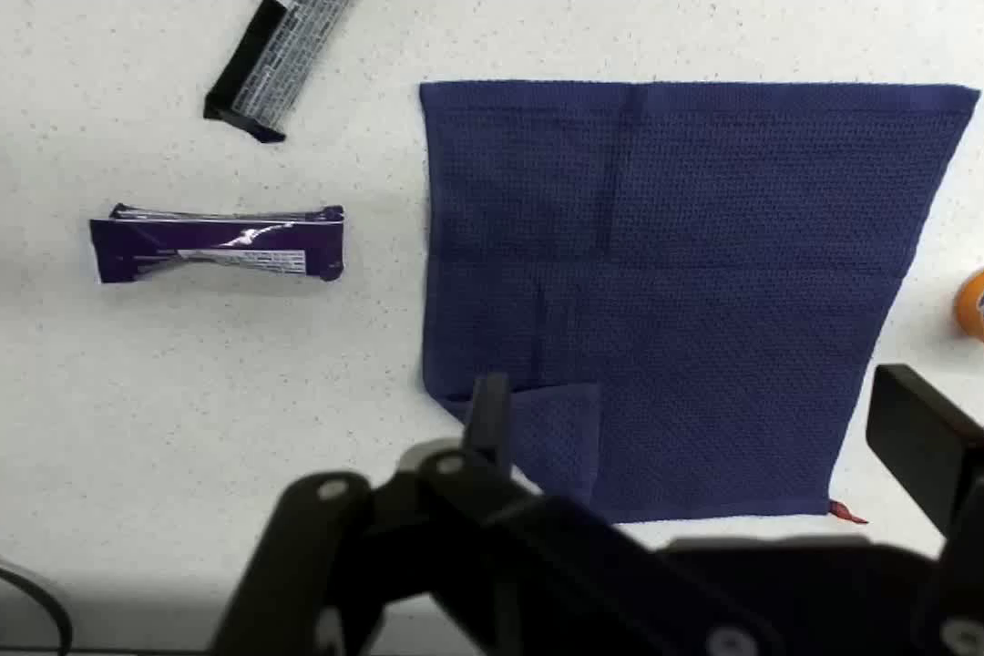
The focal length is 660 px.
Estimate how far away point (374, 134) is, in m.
0.41
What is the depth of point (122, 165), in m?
0.40
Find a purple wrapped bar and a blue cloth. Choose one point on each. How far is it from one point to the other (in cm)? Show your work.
Purple wrapped bar: pixel (219, 245), depth: about 39.8 cm
Blue cloth: pixel (688, 273), depth: about 46.0 cm
Difference across the image: about 29.2 cm
Depth difference = 46.0 - 39.8 = 6.2 cm
Straight-line distance = sqrt(difference across the image^2 + depth difference^2) = sqrt(29.2^2 + 6.2^2) = 29.9 cm
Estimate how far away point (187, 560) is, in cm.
52.7
